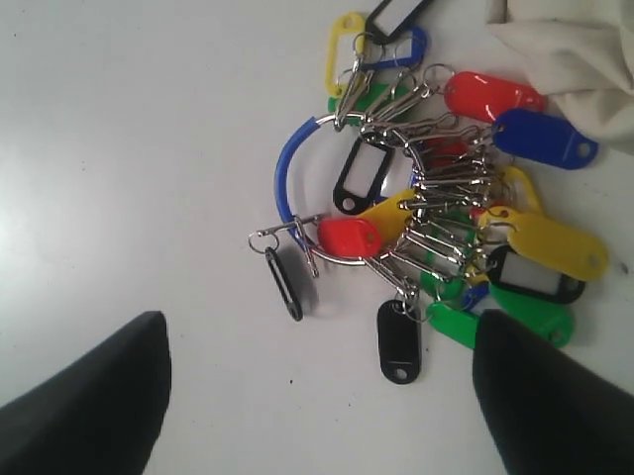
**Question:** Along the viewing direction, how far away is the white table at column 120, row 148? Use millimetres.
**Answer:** 339mm

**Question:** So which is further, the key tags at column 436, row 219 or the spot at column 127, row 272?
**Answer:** the spot at column 127, row 272

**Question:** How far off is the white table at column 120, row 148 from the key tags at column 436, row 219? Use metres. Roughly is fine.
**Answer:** 0.22m

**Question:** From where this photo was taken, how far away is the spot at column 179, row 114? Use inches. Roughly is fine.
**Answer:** 13in

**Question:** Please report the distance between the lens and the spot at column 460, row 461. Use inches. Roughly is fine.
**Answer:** 10in

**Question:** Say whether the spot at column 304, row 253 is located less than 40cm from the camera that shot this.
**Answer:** yep

